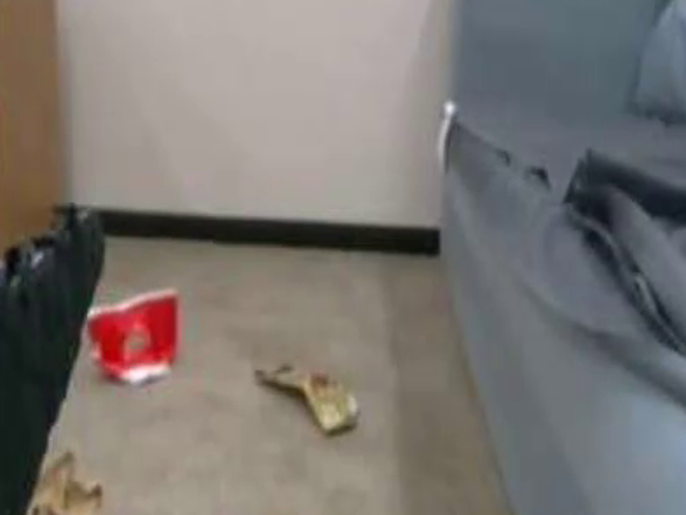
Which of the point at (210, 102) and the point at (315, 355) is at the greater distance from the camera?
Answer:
The point at (210, 102).
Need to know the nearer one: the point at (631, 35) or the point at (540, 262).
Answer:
The point at (540, 262).
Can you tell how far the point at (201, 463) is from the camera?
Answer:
About 44.4 in.
